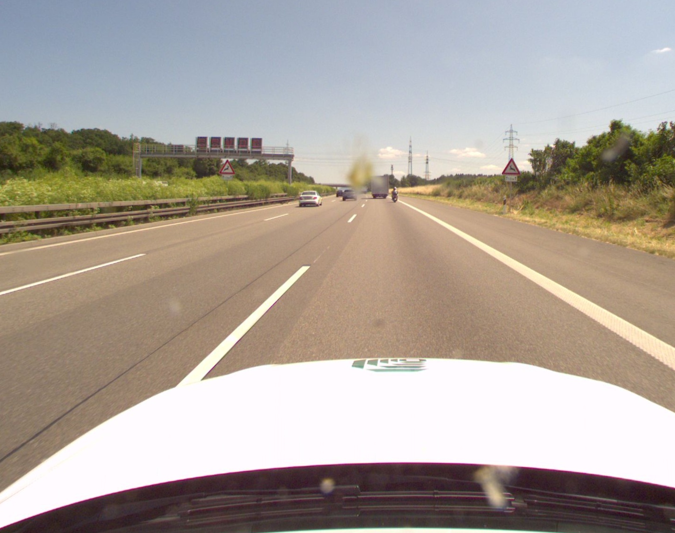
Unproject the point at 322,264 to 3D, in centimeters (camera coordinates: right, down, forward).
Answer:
(-26, -7, 925)

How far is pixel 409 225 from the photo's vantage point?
1840cm

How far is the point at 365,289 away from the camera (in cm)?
706

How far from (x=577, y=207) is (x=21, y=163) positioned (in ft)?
172

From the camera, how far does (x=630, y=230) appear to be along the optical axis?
1425cm

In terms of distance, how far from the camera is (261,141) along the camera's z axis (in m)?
62.9

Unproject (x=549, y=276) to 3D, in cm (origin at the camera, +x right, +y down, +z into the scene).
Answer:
(355, 17, 746)

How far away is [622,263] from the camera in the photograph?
831cm

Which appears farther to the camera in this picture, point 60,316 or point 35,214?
point 35,214

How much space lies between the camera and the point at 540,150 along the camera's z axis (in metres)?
32.2

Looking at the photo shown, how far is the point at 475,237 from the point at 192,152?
2232 inches

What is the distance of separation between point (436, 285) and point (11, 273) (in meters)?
8.24

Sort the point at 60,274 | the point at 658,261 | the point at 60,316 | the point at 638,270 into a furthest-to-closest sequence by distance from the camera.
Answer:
the point at 60,274
the point at 658,261
the point at 638,270
the point at 60,316

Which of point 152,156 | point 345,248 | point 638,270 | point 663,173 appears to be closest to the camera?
point 638,270

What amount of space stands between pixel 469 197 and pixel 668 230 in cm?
3449

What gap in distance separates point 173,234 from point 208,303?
37.5 feet

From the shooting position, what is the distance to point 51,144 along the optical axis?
53.3 m

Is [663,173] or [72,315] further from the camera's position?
[663,173]

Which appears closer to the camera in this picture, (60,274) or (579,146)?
(60,274)

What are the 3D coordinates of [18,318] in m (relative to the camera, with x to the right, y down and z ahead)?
(-3.85, 0.56, 6.20)

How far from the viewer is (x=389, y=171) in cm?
6697

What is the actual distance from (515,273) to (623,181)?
1738 cm

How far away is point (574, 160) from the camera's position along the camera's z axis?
27.8 metres
